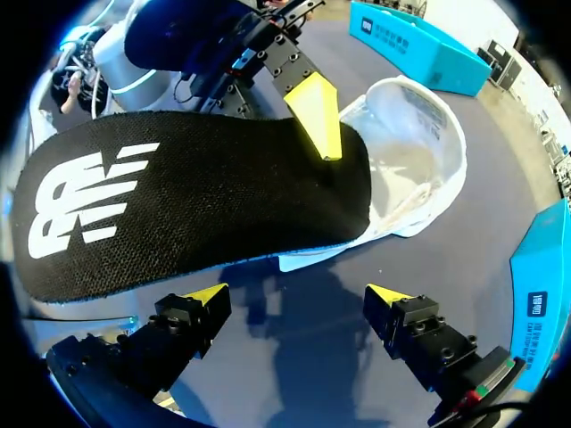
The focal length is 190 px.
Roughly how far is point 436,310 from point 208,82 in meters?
0.190

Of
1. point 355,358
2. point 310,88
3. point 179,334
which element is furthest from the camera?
point 355,358

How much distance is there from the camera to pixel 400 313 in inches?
2.50

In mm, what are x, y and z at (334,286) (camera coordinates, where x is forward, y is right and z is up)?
(192, 39, -73)

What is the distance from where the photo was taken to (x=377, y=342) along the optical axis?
16.9cm

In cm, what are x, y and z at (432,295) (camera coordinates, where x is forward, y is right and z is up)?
(17.7, 16.9, -9.6)

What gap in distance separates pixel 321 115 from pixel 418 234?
0.656 ft

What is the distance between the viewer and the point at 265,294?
0.635 ft

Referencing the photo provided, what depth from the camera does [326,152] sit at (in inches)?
2.99

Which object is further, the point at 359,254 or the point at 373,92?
the point at 359,254

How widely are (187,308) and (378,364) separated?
22.1 centimetres

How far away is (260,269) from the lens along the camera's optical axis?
202mm

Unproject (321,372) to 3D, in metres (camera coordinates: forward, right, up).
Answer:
(0.163, 0.028, -0.178)

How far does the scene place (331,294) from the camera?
0.622ft

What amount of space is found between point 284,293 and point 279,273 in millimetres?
23

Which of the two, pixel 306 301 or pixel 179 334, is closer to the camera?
pixel 179 334

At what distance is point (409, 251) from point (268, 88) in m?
0.354

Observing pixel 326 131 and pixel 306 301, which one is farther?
pixel 306 301

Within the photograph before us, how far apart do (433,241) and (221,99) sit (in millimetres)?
270

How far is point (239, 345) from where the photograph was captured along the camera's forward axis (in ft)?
0.581

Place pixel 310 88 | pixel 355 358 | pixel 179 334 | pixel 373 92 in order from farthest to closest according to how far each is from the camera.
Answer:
1. pixel 355 358
2. pixel 373 92
3. pixel 310 88
4. pixel 179 334

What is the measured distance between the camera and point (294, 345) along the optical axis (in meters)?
0.176

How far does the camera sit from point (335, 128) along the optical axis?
3.03 inches
